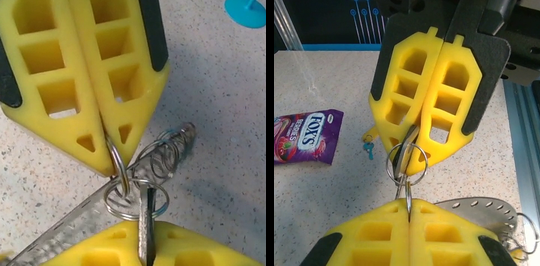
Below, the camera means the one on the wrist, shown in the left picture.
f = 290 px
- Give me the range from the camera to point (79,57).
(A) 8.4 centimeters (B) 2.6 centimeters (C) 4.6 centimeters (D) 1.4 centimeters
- (A) 8.4 centimeters
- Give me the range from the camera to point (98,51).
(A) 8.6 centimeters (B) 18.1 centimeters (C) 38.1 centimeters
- (A) 8.6 centimeters
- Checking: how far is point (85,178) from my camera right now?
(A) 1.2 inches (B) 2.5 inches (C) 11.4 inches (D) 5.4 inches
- (C) 11.4 inches
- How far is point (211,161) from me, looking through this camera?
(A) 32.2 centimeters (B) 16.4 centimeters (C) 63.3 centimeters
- (A) 32.2 centimeters
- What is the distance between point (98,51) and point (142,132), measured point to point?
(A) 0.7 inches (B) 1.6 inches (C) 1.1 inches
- (C) 1.1 inches
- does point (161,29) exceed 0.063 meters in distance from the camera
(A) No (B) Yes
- (B) Yes
